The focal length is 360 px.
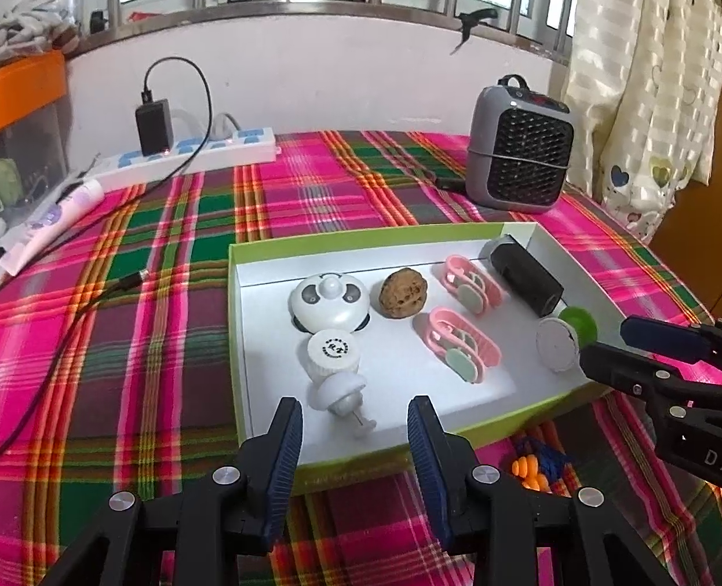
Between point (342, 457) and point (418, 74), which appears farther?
point (418, 74)

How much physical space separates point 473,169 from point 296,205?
177 millimetres

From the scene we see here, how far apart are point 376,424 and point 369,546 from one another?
6.1 cm

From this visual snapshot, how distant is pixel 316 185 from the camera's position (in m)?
0.350

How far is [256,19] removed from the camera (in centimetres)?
40.7

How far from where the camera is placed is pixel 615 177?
0.616 meters

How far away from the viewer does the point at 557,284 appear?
8.69 inches

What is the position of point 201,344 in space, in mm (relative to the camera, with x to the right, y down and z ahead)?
(-94, 29, 195)

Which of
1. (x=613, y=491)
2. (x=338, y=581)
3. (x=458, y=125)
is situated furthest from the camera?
(x=458, y=125)

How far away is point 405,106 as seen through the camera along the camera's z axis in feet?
1.864

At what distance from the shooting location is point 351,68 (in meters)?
0.501

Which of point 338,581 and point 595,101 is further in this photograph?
point 595,101

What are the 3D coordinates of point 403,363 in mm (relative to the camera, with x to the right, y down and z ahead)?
(24, 40, 196)

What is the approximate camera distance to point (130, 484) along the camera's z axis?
0.416ft

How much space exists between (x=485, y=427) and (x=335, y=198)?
26.2 cm

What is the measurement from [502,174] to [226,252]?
263 millimetres

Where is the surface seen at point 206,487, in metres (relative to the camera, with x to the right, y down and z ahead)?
(-0.035, 0.044, 0.067)

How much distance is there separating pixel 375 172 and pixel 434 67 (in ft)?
1.028

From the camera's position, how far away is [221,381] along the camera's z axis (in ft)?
0.582

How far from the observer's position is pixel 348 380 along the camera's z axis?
158 mm

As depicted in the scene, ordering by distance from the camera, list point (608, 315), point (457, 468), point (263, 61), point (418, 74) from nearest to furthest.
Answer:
point (457, 468)
point (608, 315)
point (263, 61)
point (418, 74)

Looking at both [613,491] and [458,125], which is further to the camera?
[458,125]

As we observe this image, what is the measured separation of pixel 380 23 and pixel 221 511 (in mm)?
630
